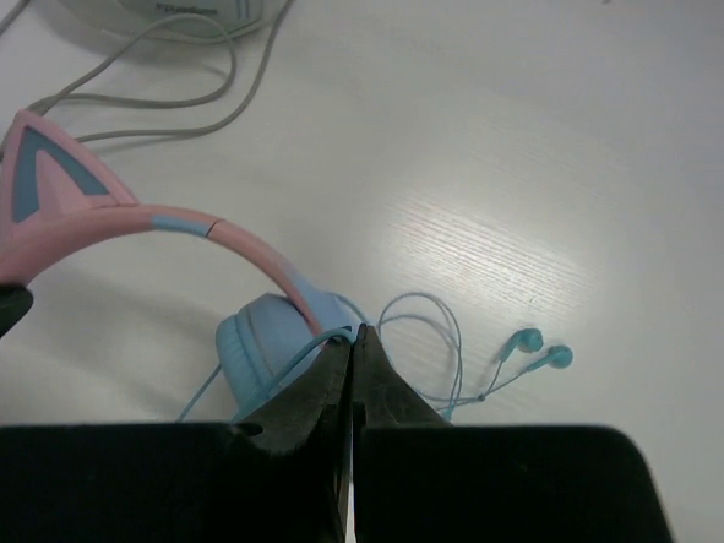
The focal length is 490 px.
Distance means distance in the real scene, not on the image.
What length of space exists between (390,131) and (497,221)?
0.106m

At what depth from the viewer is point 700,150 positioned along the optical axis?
381mm

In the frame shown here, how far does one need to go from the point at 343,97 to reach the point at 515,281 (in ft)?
0.625

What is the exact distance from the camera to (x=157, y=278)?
0.343m

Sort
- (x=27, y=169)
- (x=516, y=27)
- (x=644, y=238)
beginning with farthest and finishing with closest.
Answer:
1. (x=516, y=27)
2. (x=644, y=238)
3. (x=27, y=169)

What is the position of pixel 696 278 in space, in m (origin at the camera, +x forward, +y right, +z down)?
(0.363, 0.258, 0.006)

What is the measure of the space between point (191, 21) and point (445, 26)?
7.62 inches

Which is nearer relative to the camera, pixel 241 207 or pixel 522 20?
pixel 241 207

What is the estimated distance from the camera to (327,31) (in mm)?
381

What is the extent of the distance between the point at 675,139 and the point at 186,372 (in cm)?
41.6

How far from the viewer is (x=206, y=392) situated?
33.2 cm

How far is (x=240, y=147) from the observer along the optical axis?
362 mm

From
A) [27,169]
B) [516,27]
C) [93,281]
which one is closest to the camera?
[27,169]

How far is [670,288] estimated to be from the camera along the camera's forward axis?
361mm

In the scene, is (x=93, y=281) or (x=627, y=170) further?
(x=627, y=170)

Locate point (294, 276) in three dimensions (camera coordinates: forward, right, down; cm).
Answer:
(19.8, -2.7, 0.2)

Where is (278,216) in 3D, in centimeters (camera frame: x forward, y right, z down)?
(35.5, -6.0, -4.0)

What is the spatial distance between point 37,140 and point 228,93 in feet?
0.674

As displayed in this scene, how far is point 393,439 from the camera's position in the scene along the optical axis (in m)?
0.033

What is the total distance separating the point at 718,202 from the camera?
1.229 ft

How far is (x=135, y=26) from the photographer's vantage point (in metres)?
0.332

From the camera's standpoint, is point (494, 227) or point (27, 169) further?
point (494, 227)

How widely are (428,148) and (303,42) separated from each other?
129 mm
